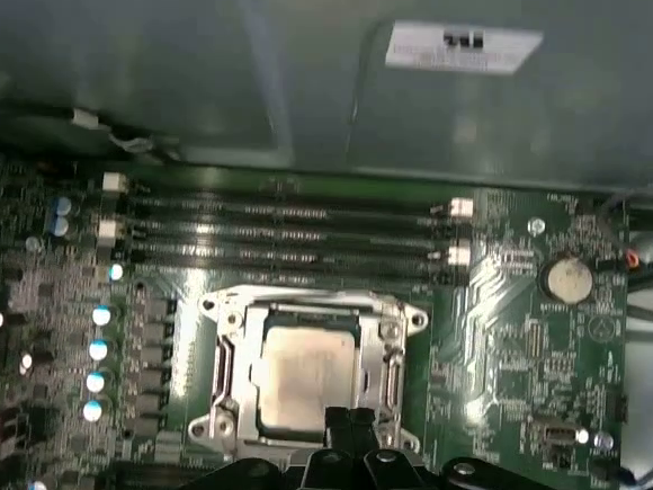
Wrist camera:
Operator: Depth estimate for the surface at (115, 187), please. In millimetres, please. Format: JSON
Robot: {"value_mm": 185}
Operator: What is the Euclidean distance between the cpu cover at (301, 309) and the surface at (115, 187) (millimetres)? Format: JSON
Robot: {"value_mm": 94}
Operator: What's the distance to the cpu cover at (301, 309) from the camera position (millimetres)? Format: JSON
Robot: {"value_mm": 197}
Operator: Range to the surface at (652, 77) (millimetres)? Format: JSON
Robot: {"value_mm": 100}
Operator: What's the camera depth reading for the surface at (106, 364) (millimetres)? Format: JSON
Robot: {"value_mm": 196}
